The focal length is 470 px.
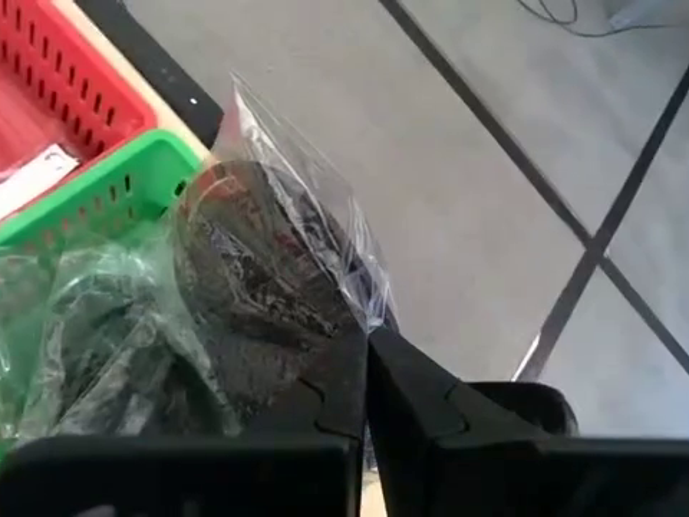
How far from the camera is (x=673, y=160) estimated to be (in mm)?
2346

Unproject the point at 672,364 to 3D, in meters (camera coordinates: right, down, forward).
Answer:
(1.295, 0.418, 1.902)

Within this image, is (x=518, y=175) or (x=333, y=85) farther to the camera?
(x=518, y=175)

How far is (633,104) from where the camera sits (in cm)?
231.2

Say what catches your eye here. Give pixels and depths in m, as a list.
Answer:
- black round disc (256,280): 0.118 m

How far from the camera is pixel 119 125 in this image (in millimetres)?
183

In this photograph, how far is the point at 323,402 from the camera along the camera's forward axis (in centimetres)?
6.7

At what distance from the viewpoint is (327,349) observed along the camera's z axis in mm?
89

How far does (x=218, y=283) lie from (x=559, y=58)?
7.836 ft

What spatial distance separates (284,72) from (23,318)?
1339mm

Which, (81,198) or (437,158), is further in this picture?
(437,158)

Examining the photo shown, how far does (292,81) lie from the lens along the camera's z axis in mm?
1361

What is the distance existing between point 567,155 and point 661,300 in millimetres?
713

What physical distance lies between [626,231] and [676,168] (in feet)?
2.134

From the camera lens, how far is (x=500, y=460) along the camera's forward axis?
44 mm

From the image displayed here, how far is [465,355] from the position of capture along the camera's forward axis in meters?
1.404

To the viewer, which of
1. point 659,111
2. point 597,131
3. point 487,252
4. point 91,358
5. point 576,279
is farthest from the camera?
point 659,111

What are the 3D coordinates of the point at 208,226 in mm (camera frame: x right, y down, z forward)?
(-36, -9, 123)
